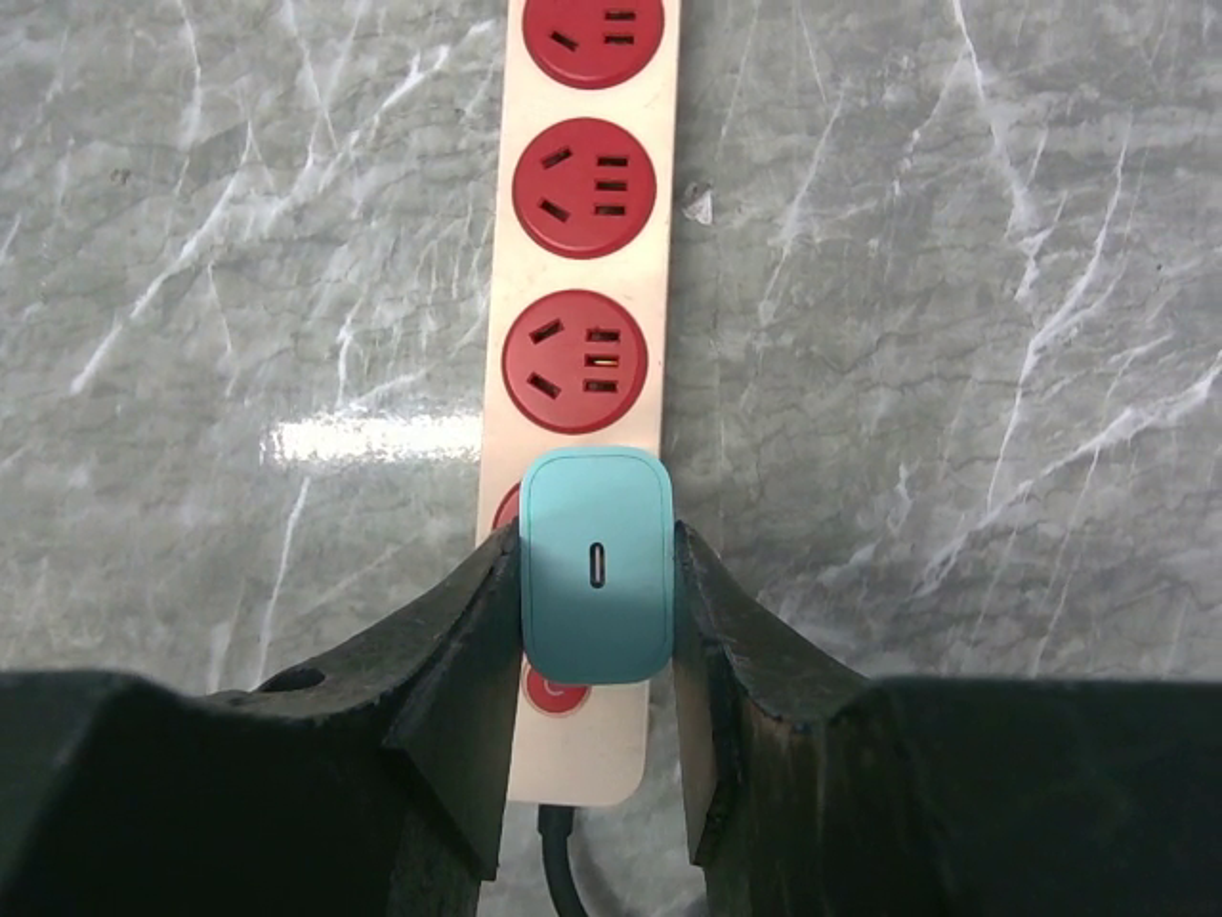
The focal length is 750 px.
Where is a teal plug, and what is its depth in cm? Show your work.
Pixel: (596, 516)
Edge pixels: (596, 447), (596, 682)
Size in the image = 682 - 447 = 235 px
True size ≈ 4.2 cm
Depth = focal length · true size / size in the image = 750 · 4.2 / 235 = 13.4 cm
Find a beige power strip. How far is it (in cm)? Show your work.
Pixel: (579, 753)
Edge pixels: (493, 264), (666, 274)
Size in the image = √((666 - 493)² + (274 - 264)²) = 173 px
True size ≈ 4.5 cm
Depth = focal length · true size / size in the image = 750 · 4.5 / 173 = 19.5 cm
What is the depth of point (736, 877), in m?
0.072
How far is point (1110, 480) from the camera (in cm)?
21.2
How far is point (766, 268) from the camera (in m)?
0.218
